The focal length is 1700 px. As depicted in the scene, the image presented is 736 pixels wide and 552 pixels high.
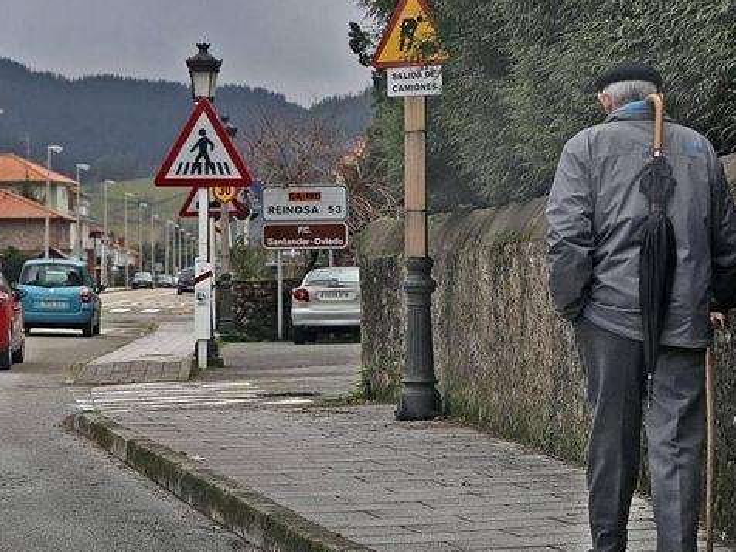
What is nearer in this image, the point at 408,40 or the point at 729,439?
the point at 729,439

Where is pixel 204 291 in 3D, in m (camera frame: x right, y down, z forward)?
(-2.08, 0.20, 21.71)

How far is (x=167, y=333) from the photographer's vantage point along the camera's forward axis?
37.8 meters

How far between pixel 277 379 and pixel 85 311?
16.3 metres

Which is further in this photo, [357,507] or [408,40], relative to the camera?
[408,40]

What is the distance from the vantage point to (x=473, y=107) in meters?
12.0

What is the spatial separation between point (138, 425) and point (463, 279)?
2.83m

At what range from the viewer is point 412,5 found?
41.0 ft

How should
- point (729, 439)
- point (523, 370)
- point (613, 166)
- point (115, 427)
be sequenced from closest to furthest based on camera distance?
point (613, 166), point (729, 439), point (523, 370), point (115, 427)

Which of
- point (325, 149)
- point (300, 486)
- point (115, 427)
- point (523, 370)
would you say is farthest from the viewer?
point (325, 149)

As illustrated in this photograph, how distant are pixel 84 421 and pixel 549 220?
28.9 ft

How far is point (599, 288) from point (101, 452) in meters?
7.23

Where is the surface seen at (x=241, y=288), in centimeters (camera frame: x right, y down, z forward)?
(-258, 25, 3481)

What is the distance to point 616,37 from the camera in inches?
348

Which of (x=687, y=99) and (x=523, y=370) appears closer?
(x=687, y=99)

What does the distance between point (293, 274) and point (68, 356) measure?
46.6ft

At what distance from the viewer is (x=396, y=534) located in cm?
737

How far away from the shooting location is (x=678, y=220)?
581 centimetres

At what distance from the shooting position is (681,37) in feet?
25.9

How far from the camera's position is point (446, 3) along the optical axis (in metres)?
12.6

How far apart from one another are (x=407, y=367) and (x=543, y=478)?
380 centimetres

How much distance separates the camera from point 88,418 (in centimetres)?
1409

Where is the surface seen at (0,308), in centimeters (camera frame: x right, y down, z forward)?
(-508, 45, 2354)
